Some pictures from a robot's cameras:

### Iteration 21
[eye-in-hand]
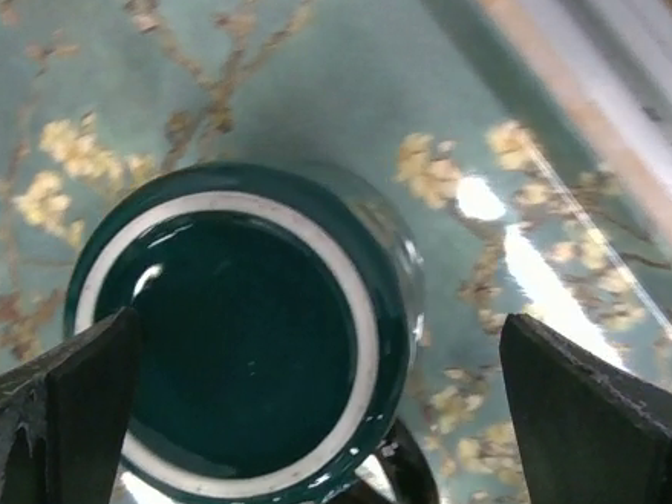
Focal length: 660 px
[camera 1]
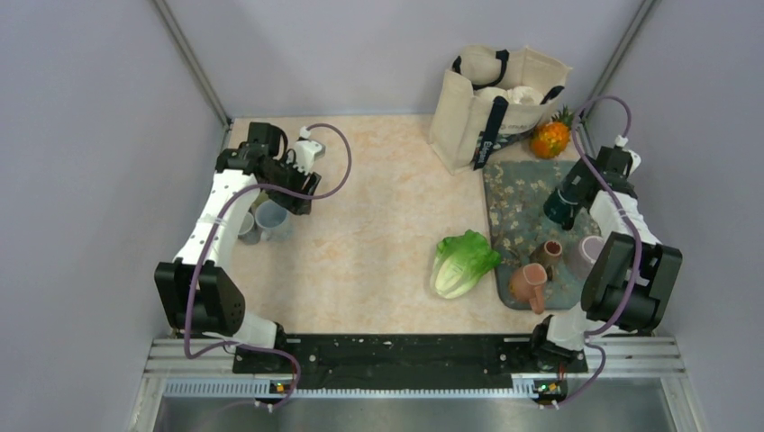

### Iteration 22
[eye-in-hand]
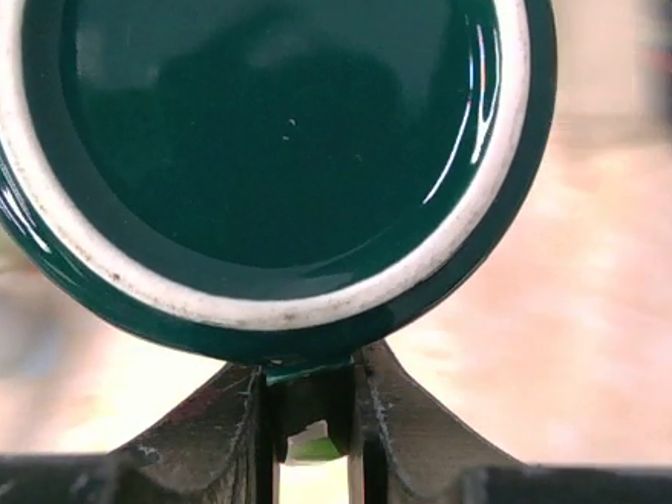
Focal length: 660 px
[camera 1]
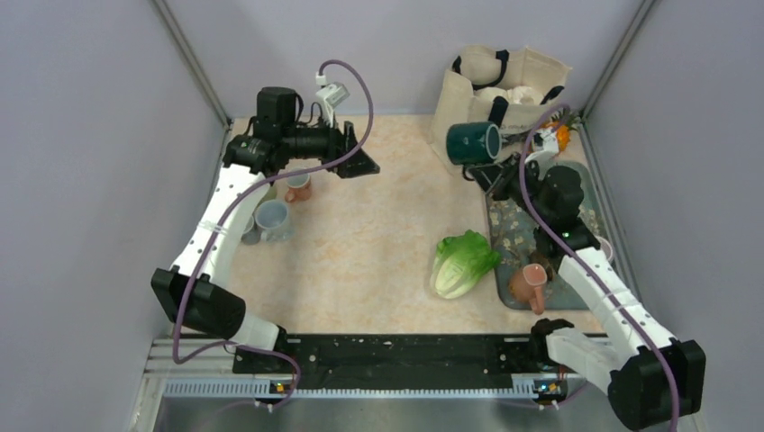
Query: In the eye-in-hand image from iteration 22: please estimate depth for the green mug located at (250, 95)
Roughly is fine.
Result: 93 mm
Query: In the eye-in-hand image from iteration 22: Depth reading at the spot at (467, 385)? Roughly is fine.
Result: 394 mm
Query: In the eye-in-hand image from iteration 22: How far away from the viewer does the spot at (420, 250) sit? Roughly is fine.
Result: 94 mm
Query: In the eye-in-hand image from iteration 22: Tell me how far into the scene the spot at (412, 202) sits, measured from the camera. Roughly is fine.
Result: 96 mm
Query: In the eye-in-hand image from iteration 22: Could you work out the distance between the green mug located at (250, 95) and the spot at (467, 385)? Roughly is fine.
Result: 330 mm
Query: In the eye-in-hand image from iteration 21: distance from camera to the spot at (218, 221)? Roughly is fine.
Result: 147 mm
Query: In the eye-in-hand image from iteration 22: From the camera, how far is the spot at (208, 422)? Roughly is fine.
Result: 87 mm
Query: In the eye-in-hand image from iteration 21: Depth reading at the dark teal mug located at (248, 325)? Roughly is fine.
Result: 150 mm
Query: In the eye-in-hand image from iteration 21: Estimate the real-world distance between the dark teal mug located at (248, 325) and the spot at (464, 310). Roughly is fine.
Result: 99 mm
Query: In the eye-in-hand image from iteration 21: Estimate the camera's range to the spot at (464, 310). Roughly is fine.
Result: 225 mm
